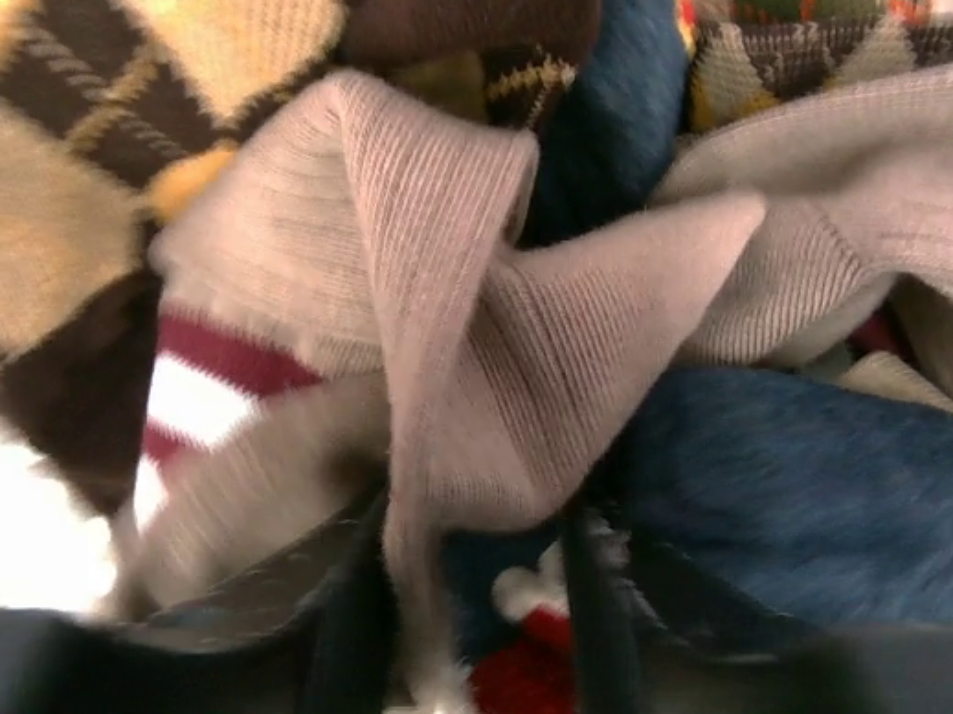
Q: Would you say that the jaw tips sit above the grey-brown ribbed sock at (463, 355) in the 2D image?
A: No.
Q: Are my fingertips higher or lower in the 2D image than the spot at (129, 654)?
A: In the 2D image, the fingertips appear higher than the spot at (129, 654).
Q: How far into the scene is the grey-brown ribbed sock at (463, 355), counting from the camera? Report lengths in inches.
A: The estimated depth of the grey-brown ribbed sock at (463, 355) from the camera is 3.8 inches.
